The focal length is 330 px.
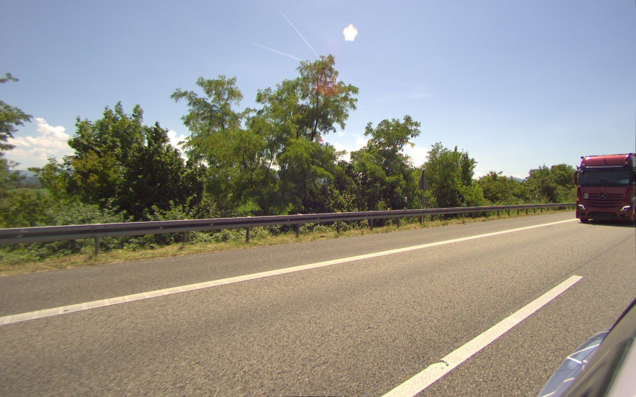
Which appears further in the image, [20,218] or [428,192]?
[428,192]

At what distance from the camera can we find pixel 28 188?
11512mm

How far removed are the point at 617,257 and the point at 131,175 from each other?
47.2 ft

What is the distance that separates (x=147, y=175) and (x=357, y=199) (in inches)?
388

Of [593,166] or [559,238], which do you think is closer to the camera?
[559,238]

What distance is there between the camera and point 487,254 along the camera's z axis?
8.21 meters

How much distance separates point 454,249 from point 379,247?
2011 millimetres

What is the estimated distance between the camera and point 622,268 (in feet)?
21.9

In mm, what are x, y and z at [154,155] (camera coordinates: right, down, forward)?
(-5786, -1368, 11924)

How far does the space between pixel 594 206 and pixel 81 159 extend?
25.0 m

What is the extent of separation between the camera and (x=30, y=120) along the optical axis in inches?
500

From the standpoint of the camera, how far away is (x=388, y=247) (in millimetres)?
9187

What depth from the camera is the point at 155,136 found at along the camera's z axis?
1280cm

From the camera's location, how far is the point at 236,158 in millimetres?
18052

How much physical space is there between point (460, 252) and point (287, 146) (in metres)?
8.87

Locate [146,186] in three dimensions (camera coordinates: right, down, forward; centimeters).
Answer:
(-576, -29, 1131)

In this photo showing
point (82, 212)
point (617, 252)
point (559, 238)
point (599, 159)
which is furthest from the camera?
point (599, 159)

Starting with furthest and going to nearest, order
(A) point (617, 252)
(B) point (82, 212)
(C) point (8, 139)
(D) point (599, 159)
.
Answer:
1. (D) point (599, 159)
2. (C) point (8, 139)
3. (B) point (82, 212)
4. (A) point (617, 252)

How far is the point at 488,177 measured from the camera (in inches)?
1478

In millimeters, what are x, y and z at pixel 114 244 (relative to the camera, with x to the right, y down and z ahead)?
(-5855, 1398, 9648)

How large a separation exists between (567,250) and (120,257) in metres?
11.3

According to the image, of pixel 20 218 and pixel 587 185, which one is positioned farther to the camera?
pixel 587 185

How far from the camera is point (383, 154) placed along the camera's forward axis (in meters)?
20.0
